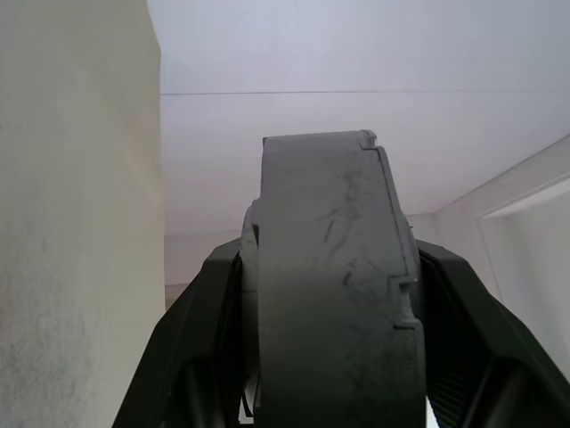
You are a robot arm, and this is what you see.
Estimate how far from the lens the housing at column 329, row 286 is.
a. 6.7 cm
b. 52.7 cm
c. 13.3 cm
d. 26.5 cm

a. 6.7 cm

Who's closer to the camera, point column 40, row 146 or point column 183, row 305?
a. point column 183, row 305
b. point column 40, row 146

a. point column 183, row 305

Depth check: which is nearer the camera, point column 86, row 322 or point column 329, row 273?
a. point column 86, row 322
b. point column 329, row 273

b. point column 329, row 273

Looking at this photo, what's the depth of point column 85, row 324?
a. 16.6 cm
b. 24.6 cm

b. 24.6 cm

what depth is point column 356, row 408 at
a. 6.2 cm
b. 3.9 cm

a. 6.2 cm

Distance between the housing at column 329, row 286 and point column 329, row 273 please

0.3 cm.

